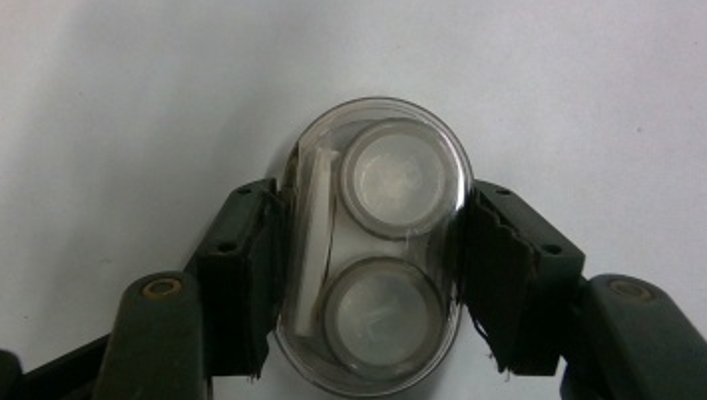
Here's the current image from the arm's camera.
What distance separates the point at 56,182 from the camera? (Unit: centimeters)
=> The camera is 10.3 centimeters from the point at 56,182.
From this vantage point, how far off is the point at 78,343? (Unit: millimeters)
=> 102 millimeters, roughly.
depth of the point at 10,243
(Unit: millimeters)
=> The depth is 102 millimeters.
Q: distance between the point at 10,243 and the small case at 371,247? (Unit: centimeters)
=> Close to 9.0 centimeters.
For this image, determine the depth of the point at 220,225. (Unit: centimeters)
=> Maybe 7.6 centimeters.
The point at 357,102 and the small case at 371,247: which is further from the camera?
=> The point at 357,102, it's more distant.
